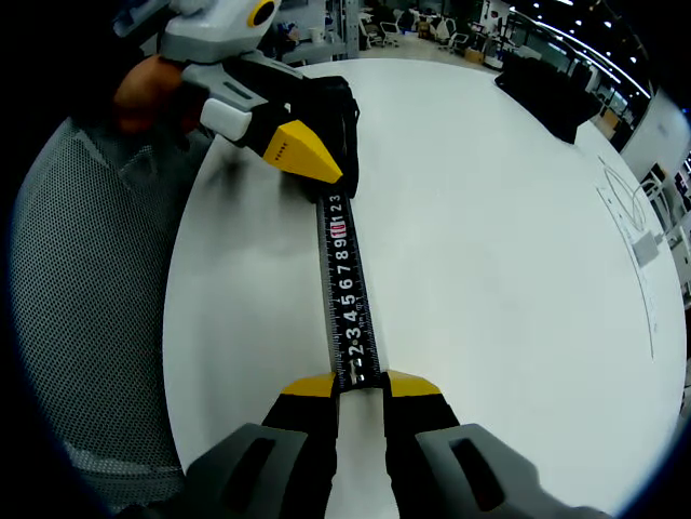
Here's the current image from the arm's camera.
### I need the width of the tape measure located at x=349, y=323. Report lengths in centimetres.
2.4

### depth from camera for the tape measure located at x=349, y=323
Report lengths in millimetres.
124

